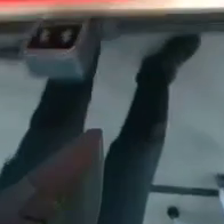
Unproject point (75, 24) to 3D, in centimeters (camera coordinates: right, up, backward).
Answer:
(-2.8, 6.9, -28.9)

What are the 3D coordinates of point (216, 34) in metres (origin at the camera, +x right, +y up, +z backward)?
(0.085, 0.062, -0.290)

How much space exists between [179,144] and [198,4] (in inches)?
56.37

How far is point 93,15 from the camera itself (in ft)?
0.971

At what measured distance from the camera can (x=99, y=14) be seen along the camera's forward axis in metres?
0.295

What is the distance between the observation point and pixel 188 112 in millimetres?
1516

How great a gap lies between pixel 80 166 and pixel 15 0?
0.235 meters

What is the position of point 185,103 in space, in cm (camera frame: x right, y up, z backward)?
(29.8, 3.6, -148.2)

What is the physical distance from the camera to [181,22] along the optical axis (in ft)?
0.936

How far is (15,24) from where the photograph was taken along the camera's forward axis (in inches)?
12.55

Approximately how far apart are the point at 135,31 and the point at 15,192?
0.246m

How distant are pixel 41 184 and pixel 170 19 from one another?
0.783 ft

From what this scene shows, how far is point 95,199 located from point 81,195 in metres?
0.014

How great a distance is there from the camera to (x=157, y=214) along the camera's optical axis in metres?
2.075

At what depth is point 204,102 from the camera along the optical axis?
1.458 metres

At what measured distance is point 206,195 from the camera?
187.3 cm

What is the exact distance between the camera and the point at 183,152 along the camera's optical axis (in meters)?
1.702

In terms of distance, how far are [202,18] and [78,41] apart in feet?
0.322
